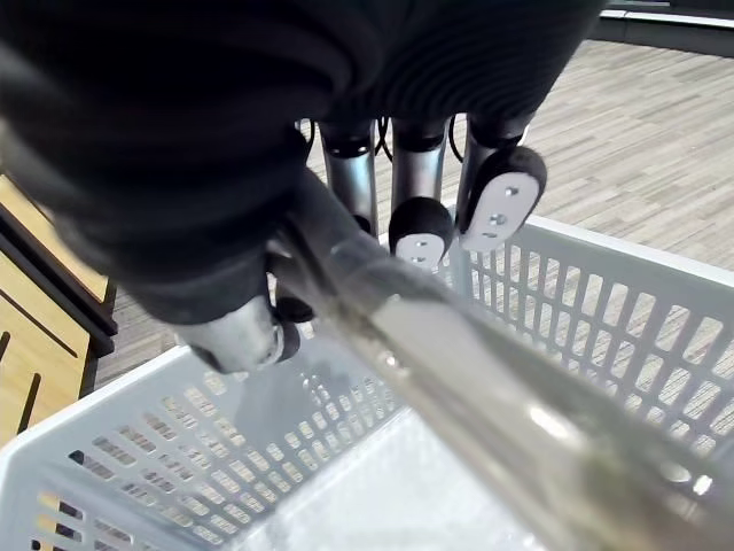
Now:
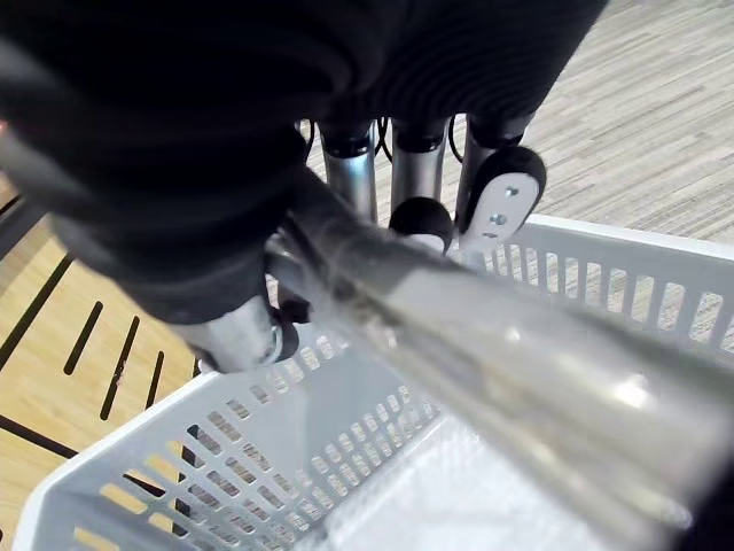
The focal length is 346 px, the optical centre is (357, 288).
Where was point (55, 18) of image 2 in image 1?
on the gripper
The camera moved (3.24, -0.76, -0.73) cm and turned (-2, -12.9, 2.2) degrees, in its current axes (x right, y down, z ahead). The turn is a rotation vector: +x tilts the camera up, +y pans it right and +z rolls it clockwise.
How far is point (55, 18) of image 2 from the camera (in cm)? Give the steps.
Match in image 1: it moves with the camera, so can't triangulate
Estimated depth ≈ 3.8 cm
